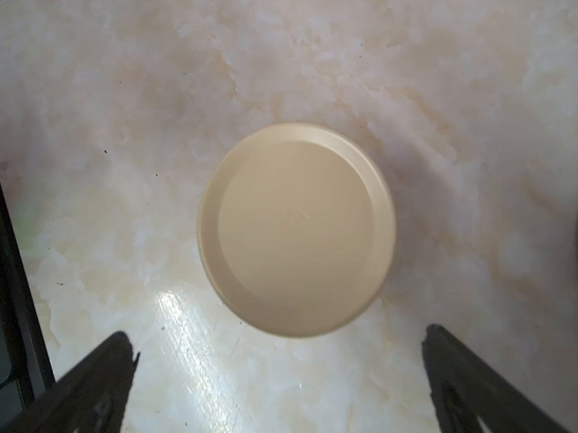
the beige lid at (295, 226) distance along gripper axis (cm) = 3.3
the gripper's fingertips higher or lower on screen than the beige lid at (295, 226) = lower
